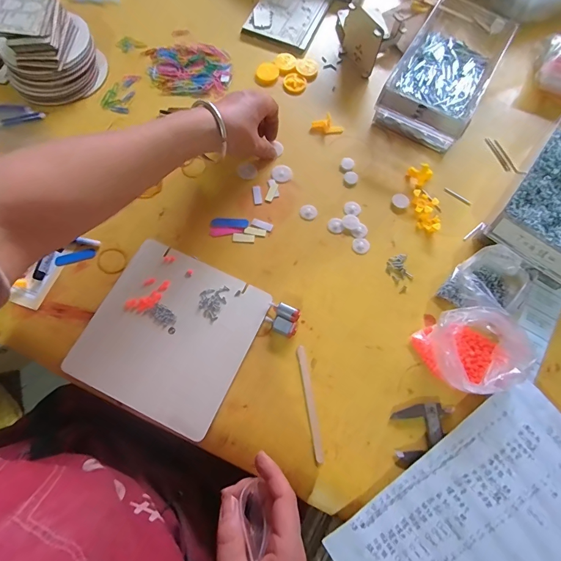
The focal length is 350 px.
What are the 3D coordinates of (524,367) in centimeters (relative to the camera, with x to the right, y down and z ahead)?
(23.8, 8.5, 34.5)

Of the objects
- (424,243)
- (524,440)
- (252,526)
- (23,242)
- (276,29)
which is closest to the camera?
(23,242)

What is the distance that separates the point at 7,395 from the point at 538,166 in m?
1.393

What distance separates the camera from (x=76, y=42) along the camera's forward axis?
0.505 meters

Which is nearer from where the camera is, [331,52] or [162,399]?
[162,399]

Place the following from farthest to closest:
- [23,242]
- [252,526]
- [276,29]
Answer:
[276,29] → [252,526] → [23,242]

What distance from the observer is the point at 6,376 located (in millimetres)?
1083

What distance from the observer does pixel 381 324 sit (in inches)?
16.69

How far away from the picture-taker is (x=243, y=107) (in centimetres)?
40.6

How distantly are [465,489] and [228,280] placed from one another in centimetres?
33.5

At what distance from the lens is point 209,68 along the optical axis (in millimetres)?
547

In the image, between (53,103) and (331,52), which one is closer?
(53,103)

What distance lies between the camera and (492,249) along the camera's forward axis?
17.00 inches

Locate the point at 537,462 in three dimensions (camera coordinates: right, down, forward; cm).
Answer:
(26.3, 18.6, 36.2)

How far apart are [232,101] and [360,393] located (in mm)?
363

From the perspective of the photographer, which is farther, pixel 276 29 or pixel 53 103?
pixel 276 29

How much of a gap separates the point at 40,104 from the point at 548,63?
2.516 ft

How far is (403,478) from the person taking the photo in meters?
0.359

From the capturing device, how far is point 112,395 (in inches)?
15.21

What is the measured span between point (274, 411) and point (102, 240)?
29.8 centimetres

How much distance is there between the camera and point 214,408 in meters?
0.381

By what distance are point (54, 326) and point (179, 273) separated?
15.4 cm

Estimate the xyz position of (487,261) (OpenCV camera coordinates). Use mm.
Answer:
(256, -23, 437)
